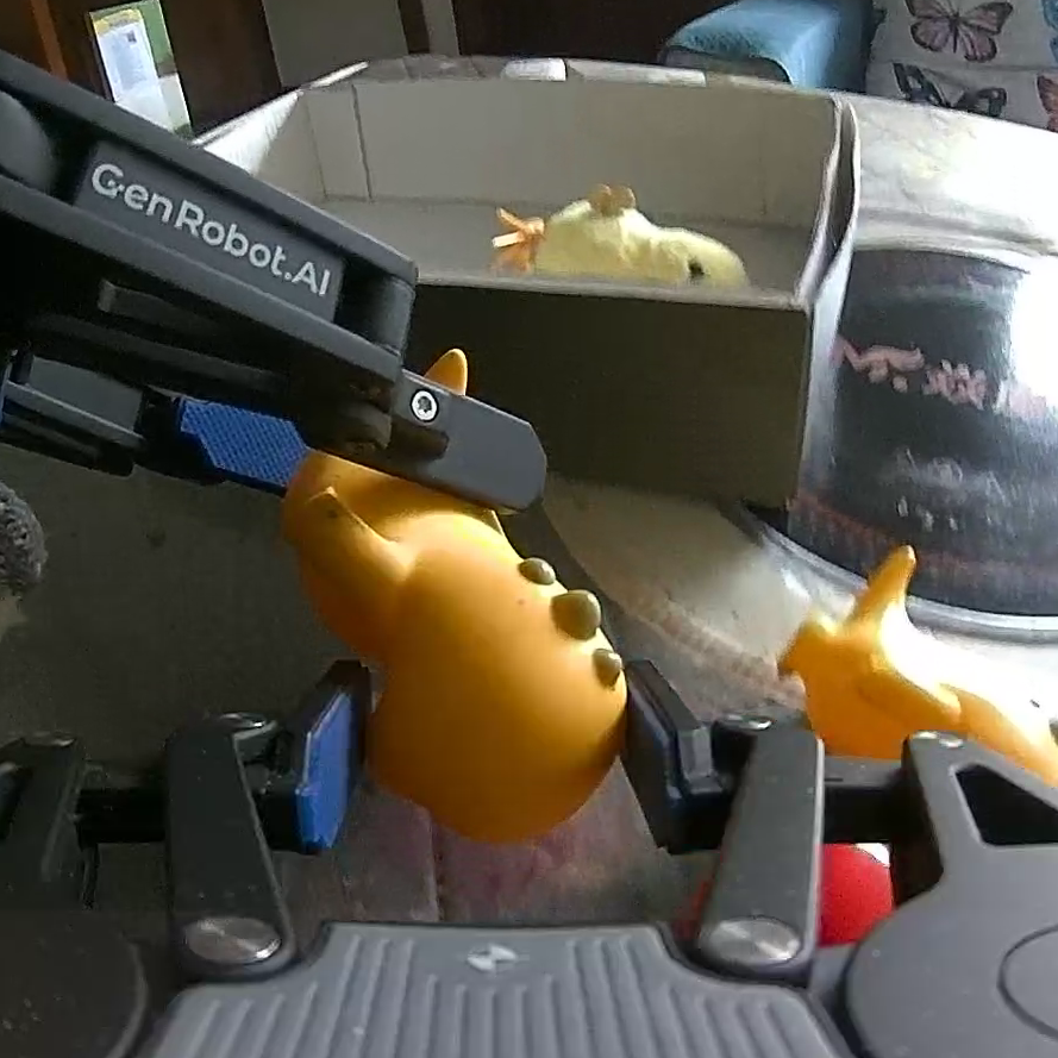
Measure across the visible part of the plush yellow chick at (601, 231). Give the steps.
True size ≈ 7.3 cm
Edges: (505, 225), (714, 239)
Apparent size = √((714 − 505)² + (239 − 225)²) = 209 px
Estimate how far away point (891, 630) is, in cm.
17.1
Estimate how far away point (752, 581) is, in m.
0.237
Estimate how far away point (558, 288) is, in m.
0.229
